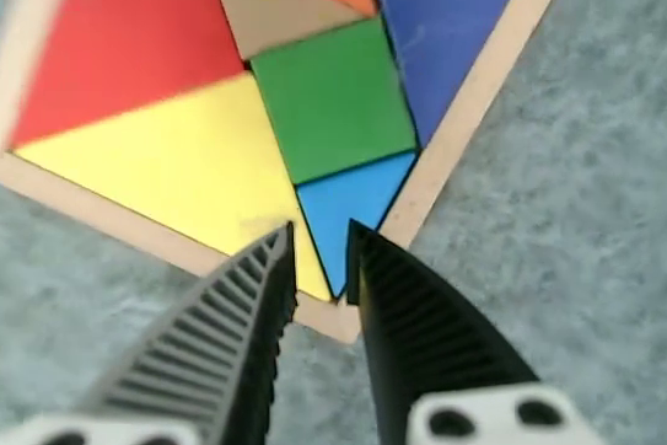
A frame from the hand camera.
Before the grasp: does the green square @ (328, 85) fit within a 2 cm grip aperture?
No

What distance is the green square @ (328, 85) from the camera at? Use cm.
14.4

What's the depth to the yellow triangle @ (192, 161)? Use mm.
151

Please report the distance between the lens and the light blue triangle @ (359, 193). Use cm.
15.3

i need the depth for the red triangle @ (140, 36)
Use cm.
14.2

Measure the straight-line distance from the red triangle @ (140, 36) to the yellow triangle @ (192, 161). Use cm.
3.5

